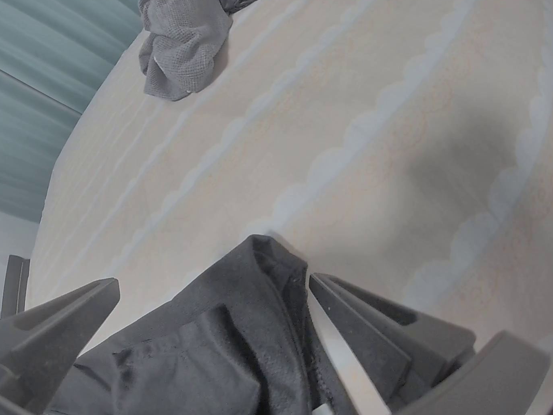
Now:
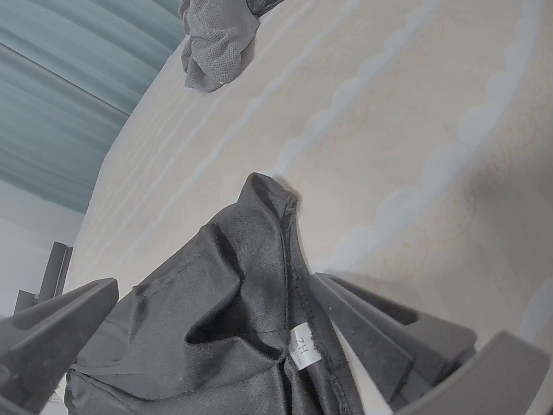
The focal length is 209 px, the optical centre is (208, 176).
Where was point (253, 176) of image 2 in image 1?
[252, 238]
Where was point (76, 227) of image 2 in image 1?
[30, 241]
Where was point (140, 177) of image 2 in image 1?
[95, 197]
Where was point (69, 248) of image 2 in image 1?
[26, 263]
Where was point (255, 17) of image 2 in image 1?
[228, 14]
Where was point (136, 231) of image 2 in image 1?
[98, 266]
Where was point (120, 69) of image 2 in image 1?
[71, 65]
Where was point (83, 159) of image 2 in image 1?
[33, 164]
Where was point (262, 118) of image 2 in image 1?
[249, 147]
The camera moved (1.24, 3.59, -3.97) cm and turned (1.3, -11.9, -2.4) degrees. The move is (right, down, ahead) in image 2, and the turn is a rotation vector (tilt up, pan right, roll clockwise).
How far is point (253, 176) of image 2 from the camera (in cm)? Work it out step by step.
Same point in image 1: (252, 238)
Lens distortion: small
Corrected for the turn = (252, 238) rotated by (-1.3, 11.9, 2.4) degrees = (298, 251)
Shift in y = 251 - 176 = 75 px
Pixels from centre = 251 - 176 = 75 px
Depth = (focal length · move down - pixels from centre · move ahead) / shift = (209 · 3.59 - 75 · (-3.97)) / 75 = (750.31 - (-297.75)) / 75 = 1048.06 / 75 = 14.0 cm
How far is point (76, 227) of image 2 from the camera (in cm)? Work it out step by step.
Same point in image 1: (30, 241)
Lens distortion: too large to triangulate
Estimated depth ≈ 224.9 cm
